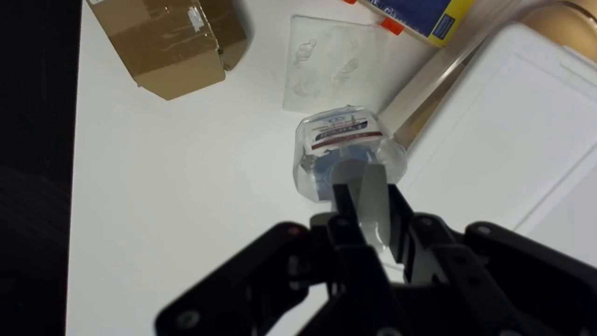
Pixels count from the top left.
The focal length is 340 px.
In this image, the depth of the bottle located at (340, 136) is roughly 19.3 cm.
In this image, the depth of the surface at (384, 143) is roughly 18.4 cm.
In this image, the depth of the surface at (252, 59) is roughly 44.8 cm.
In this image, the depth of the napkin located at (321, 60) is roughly 45.1 cm.
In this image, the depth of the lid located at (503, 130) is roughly 36.8 cm.
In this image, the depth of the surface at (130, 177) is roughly 53.0 cm.
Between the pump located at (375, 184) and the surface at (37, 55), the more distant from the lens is the surface at (37, 55).
